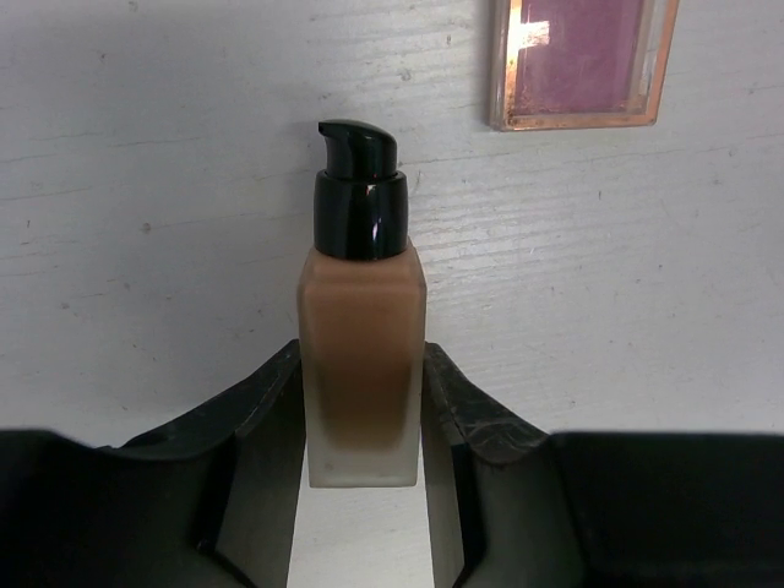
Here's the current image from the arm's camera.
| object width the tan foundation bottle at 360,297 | 30 millimetres |
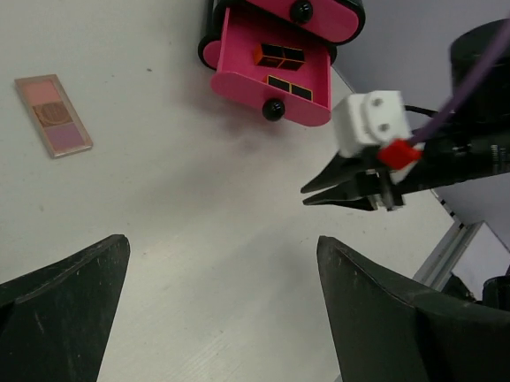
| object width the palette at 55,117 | 48 millimetres |
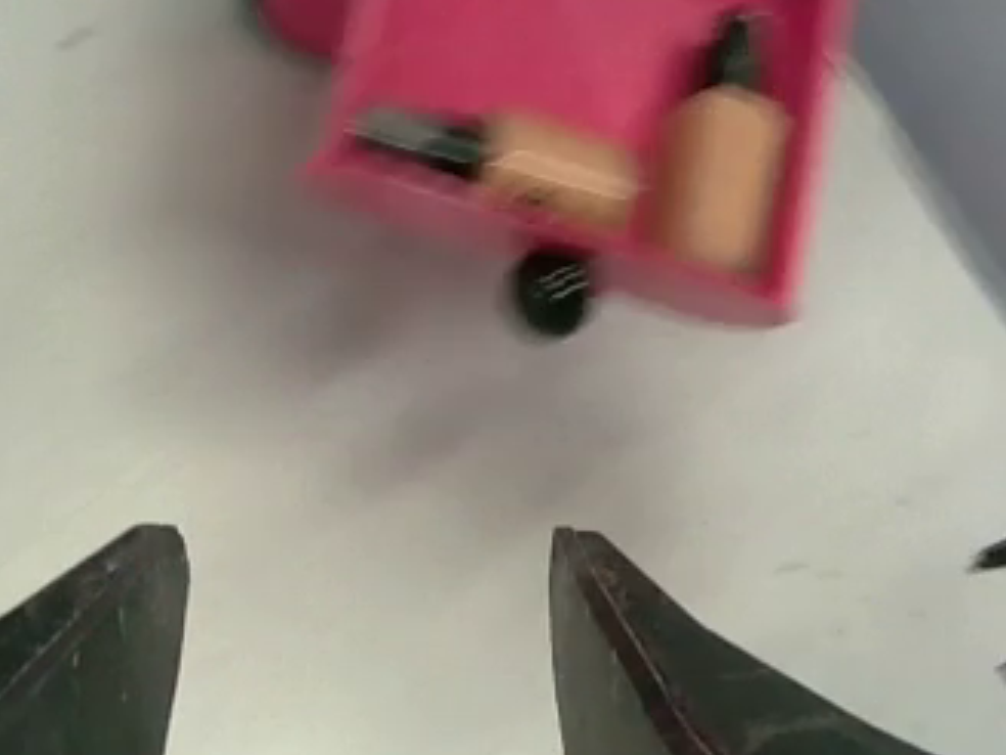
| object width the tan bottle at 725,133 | 37 millimetres |
